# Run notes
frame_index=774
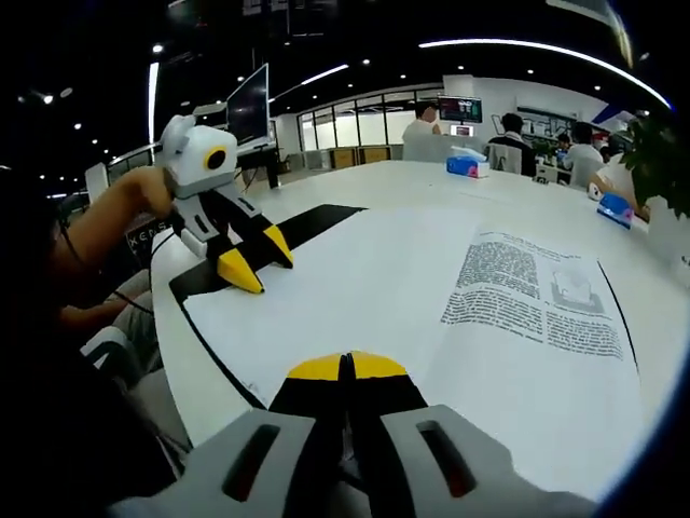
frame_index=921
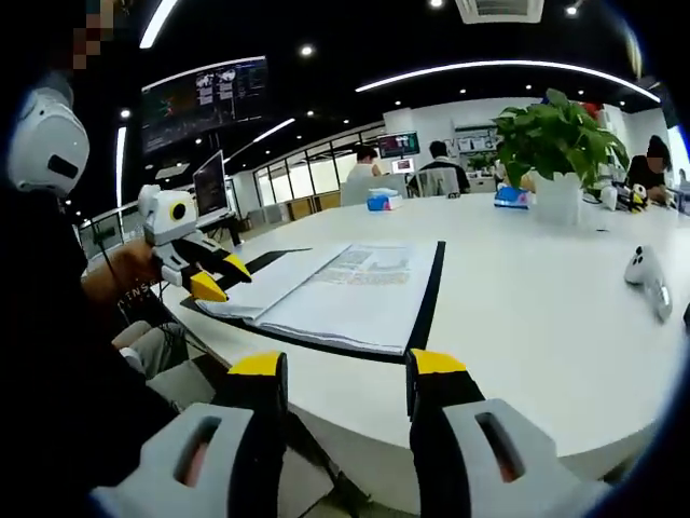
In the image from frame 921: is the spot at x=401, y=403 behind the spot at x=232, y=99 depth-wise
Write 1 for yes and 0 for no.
0
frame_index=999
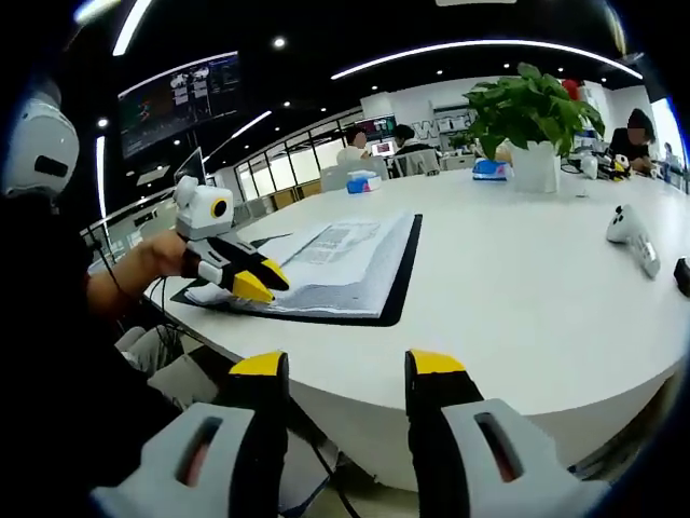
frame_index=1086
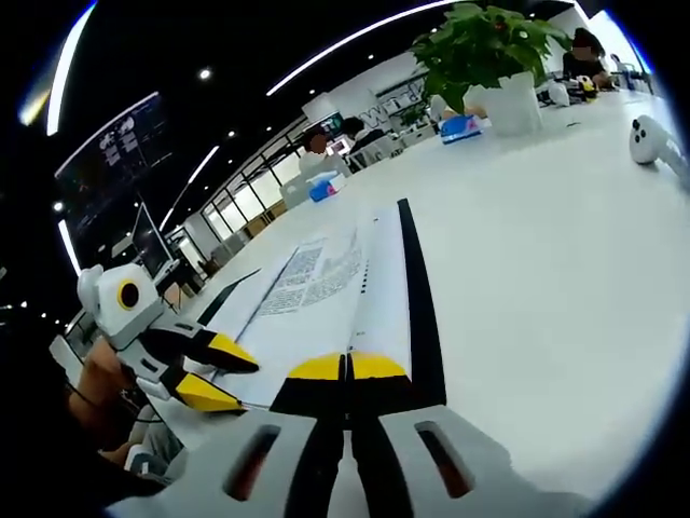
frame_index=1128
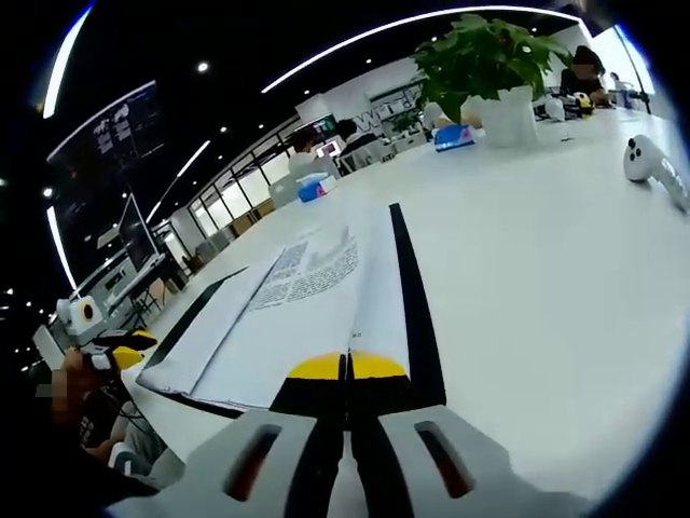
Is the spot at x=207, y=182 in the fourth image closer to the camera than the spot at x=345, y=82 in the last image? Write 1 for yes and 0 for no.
0
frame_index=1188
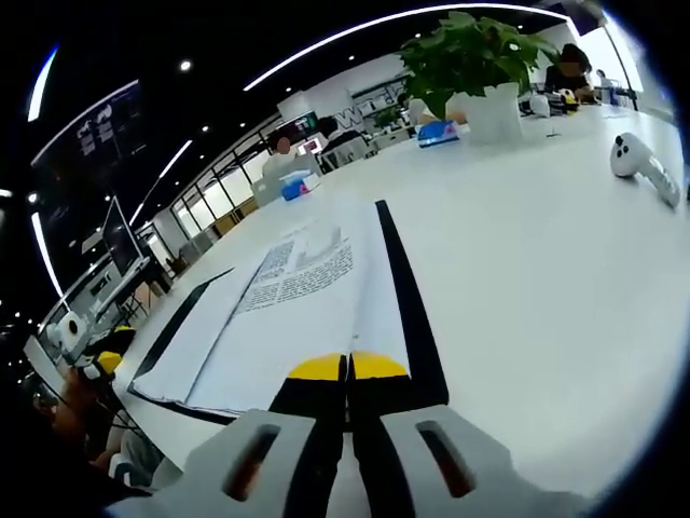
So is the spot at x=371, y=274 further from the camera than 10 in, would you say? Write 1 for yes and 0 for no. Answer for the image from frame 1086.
0
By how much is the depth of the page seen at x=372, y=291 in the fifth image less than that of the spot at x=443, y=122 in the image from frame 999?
148.7 in
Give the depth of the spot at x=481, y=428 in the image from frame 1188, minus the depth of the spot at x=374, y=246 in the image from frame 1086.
-7.9 in
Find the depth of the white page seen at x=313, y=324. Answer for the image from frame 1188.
about 6.7 in
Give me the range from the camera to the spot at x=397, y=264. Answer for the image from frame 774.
about 8.4 in
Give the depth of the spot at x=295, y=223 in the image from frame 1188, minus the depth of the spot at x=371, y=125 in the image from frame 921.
-182.2 in
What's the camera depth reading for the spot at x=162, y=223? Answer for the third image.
about 177.9 in
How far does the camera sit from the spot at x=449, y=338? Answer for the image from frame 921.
about 7.0 in
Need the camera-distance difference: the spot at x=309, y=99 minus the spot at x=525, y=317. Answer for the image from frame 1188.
about 161.8 in
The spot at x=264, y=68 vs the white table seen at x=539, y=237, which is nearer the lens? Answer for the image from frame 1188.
the white table seen at x=539, y=237
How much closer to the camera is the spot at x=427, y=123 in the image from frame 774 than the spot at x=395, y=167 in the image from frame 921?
55.9 in
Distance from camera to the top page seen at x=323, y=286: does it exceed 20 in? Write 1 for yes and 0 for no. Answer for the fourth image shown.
0
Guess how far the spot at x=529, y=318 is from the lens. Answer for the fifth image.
about 3.4 in
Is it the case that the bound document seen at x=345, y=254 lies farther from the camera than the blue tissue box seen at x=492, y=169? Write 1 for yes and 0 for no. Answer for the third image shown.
0
